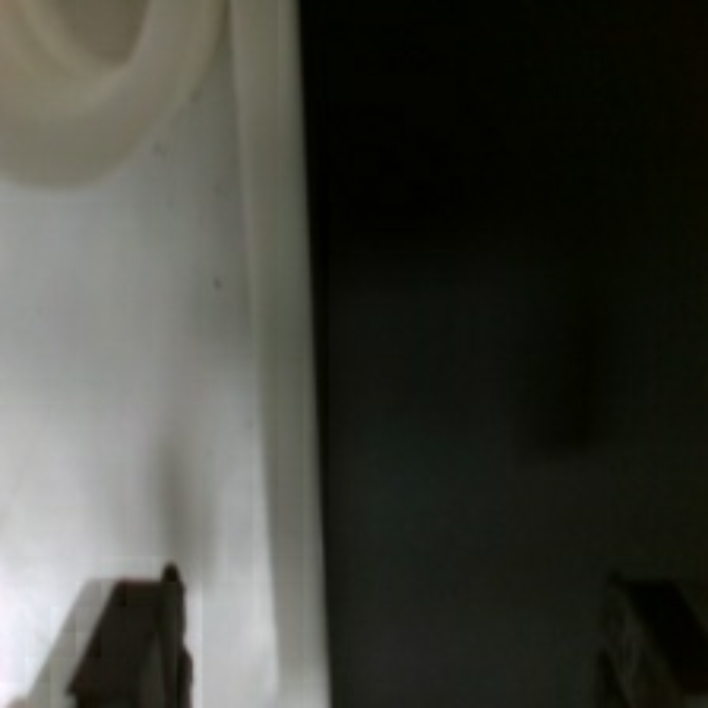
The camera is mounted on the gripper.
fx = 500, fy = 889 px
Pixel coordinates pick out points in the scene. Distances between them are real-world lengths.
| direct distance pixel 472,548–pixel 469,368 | 2.8 cm |
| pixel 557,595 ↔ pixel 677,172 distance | 6.6 cm |
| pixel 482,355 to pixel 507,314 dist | 0.8 cm |
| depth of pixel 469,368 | 11.9 cm |
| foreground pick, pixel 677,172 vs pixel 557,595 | Pixel 677,172 |
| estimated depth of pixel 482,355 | 11.9 cm |
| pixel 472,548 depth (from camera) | 12.8 cm |
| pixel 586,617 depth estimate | 13.5 cm |
